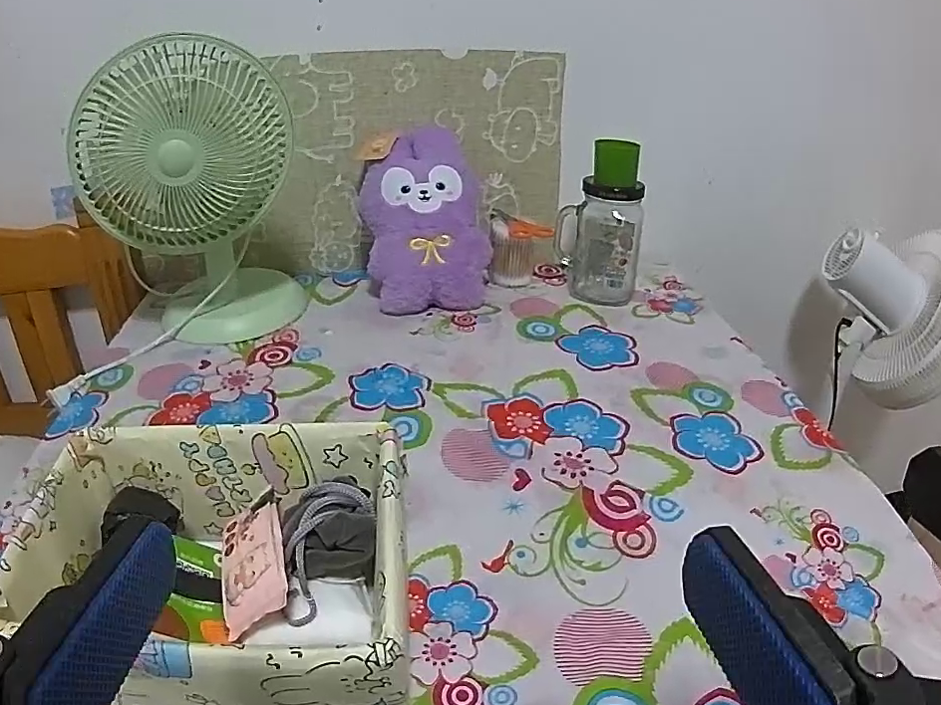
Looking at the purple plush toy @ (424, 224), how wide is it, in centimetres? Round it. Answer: The breadth of the purple plush toy @ (424, 224) is about 13 centimetres.
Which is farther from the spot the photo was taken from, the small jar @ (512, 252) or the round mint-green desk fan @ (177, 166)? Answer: For the small jar @ (512, 252) versus the round mint-green desk fan @ (177, 166), the deeper object is the small jar.
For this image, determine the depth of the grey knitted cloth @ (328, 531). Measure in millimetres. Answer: Along the camera's viewing axis, the grey knitted cloth @ (328, 531) is 280 millimetres out.
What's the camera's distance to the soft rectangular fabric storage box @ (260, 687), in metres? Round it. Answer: In camera coordinates, the soft rectangular fabric storage box @ (260, 687) has a depth of 0.21 metres.
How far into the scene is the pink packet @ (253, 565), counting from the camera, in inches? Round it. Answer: Looking through the camera, the pink packet @ (253, 565) is about 11 inches away.
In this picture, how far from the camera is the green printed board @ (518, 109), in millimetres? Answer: The depth of the green printed board @ (518, 109) is 720 millimetres.
